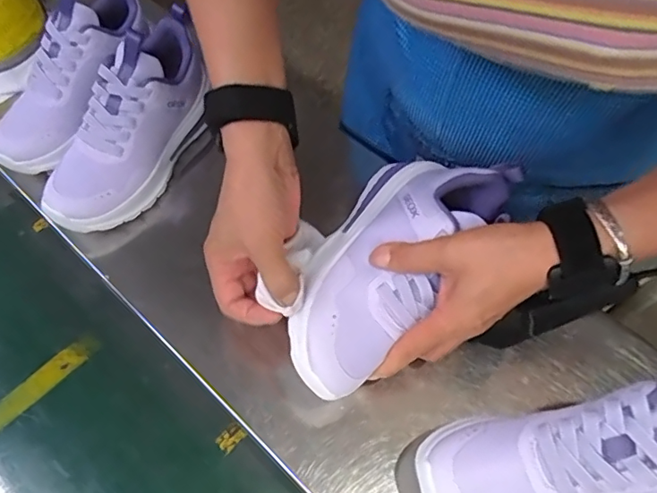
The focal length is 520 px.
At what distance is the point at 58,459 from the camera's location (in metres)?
0.375

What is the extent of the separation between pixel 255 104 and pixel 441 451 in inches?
10.10

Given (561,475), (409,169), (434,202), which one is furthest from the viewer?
(409,169)

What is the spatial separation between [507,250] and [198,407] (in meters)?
0.255

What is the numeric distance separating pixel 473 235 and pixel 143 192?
277 millimetres

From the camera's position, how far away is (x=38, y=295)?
0.443 meters

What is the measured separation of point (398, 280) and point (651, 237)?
0.140 metres

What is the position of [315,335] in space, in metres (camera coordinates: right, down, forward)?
(-0.010, 0.060, 0.350)

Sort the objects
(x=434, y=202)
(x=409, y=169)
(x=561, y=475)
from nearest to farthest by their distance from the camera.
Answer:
(x=561, y=475) → (x=434, y=202) → (x=409, y=169)

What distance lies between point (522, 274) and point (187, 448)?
0.269m

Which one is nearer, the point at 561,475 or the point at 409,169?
the point at 561,475

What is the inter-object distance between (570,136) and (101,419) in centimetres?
42.4

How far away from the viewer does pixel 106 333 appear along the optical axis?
0.429m

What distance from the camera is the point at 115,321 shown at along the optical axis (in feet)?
1.426

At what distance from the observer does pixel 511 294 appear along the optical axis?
0.345 m

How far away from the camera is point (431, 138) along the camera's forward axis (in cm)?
50.6

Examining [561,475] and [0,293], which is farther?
[0,293]

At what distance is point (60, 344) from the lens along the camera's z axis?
0.420 m

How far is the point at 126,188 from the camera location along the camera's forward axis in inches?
17.14

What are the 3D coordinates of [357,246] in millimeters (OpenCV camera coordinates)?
(19, 1, 380)

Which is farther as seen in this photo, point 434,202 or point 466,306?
point 434,202

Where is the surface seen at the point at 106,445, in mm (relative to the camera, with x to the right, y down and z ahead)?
(-175, 157, 383)

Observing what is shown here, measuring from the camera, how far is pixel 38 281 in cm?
44.9
